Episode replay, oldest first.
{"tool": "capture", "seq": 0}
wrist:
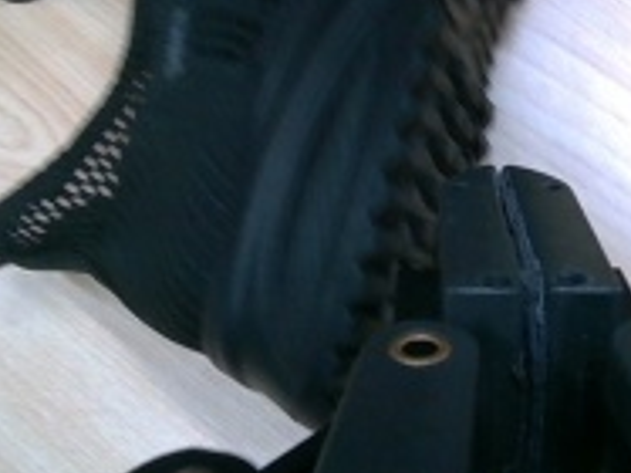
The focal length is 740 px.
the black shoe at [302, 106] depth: 15.8 cm
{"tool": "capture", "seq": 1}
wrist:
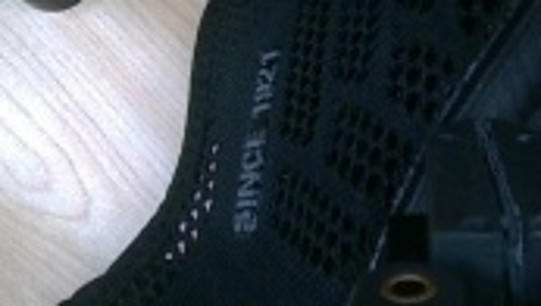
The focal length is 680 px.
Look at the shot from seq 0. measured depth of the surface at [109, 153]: 20.3 cm
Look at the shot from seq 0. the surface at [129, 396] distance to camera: 23.8 cm
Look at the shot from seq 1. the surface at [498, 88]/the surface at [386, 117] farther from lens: The surface at [386, 117]
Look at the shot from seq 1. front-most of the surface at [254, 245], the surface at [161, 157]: The surface at [254, 245]
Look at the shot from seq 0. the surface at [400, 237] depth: 15.2 cm
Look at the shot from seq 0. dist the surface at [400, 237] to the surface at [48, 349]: 13.9 cm
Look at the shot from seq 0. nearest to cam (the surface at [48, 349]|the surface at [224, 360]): The surface at [224, 360]
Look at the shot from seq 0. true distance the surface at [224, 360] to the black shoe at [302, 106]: 6.0 cm
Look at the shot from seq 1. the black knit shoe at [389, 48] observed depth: 12.6 cm
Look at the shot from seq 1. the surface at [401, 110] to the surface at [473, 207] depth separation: 3.7 cm
